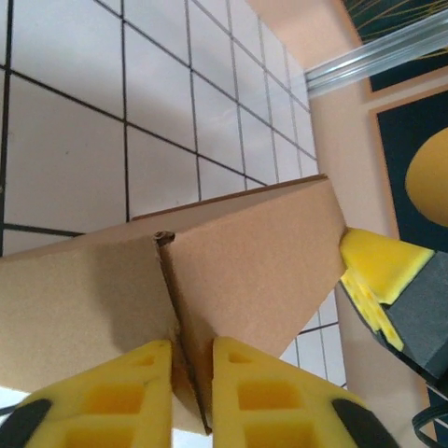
What is the vertical displacement of the brown cardboard paper box at 242,266 from the gripper axis in the gripper frame, in cm?
Jog 1.5 cm up.
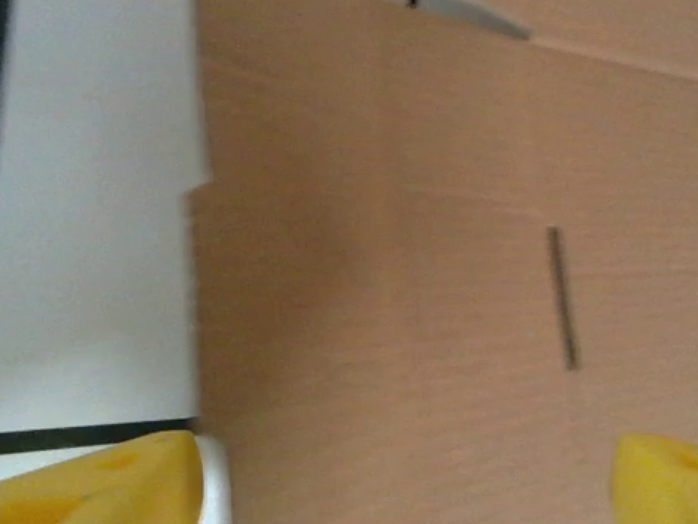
What is the vertical displacement of the brown cardboard paper box at 622,190 from the gripper axis in the gripper frame, in cm?
Jog 0.6 cm up.
